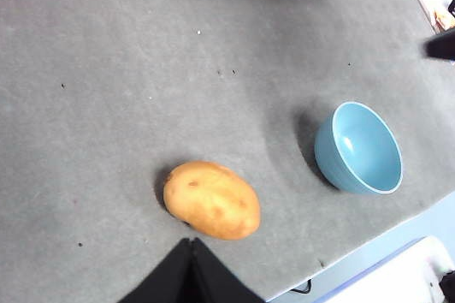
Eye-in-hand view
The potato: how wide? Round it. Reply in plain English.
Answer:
Around 7 centimeters across.
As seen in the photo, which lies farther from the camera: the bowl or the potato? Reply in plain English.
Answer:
The bowl is farther.
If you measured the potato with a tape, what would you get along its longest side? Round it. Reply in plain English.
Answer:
It's 10 centimeters long.
